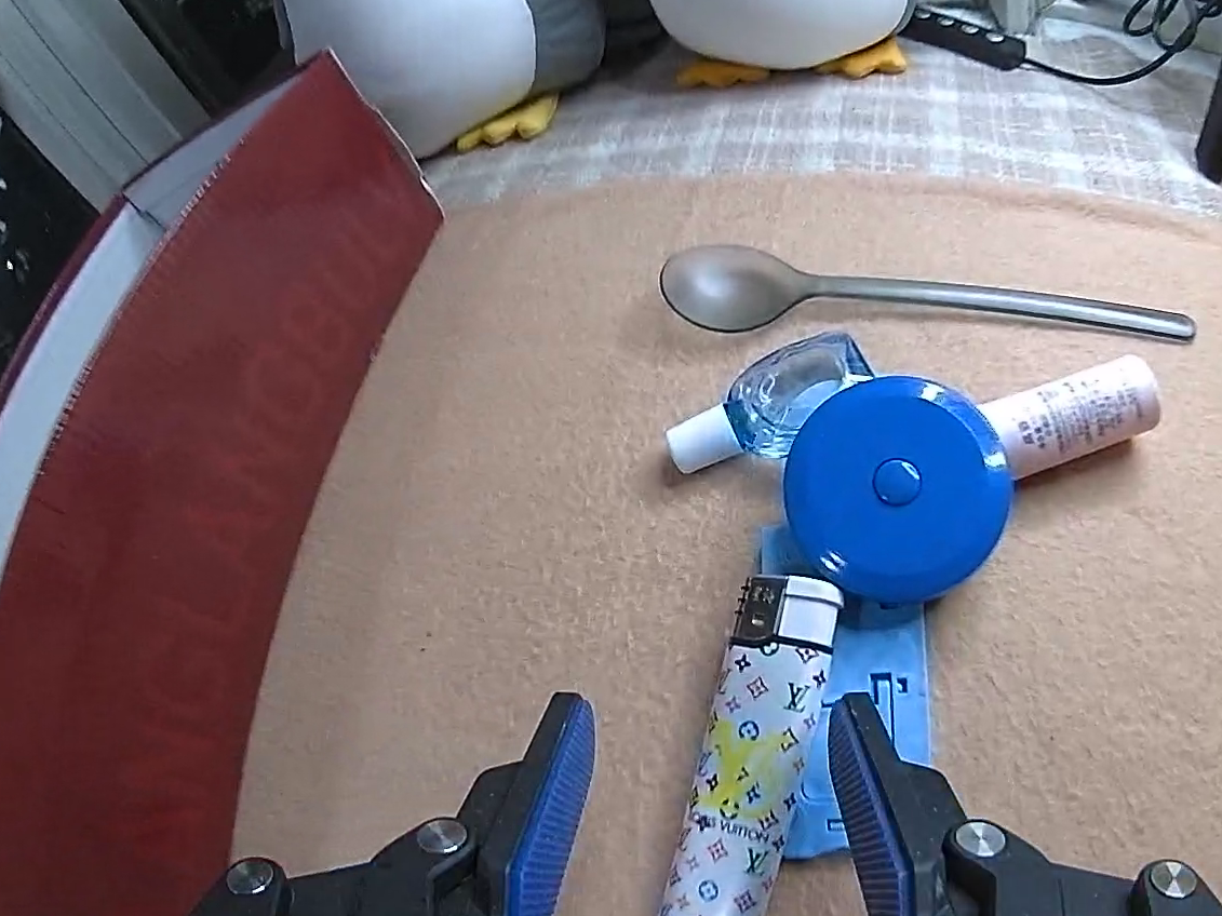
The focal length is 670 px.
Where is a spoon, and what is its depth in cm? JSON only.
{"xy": [720, 287], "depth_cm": 18.7}
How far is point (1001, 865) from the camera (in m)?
0.069
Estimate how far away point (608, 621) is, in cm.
16.7
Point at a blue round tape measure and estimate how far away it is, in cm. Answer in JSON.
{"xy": [895, 473], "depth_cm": 13.6}
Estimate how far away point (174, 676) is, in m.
0.151
